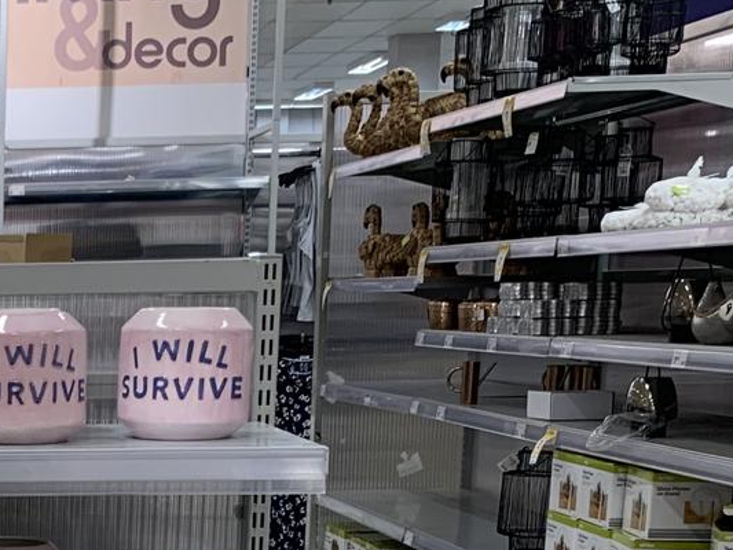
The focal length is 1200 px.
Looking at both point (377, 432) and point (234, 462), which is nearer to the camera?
point (234, 462)

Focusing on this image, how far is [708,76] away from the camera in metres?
2.58

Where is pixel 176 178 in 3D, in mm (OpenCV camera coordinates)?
(-628, -321, 3989)

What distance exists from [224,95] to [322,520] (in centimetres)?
212

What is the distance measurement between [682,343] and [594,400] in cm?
60

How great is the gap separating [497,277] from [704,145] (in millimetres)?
701

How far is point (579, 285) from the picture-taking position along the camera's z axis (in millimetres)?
3022

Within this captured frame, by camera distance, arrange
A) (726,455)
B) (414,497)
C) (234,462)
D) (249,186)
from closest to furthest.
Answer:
(234,462), (726,455), (249,186), (414,497)

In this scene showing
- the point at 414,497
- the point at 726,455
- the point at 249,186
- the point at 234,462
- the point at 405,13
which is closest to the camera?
the point at 234,462

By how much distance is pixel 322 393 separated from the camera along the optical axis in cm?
456

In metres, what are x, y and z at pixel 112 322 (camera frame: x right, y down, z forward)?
(-0.35, 0.06, 1.65)

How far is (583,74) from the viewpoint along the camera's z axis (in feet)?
9.40

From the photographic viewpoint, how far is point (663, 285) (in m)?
3.37

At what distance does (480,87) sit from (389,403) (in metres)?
1.14

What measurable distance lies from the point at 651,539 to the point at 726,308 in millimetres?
519

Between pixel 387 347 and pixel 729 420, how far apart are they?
1.96 m

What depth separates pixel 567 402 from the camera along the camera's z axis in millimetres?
3054

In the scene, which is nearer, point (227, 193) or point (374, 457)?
point (227, 193)

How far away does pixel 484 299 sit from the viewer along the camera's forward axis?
3.79 metres

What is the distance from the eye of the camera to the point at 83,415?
1.19 m

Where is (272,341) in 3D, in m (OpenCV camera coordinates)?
(-0.13, 0.09, 1.61)

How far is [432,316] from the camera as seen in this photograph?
12.3 feet
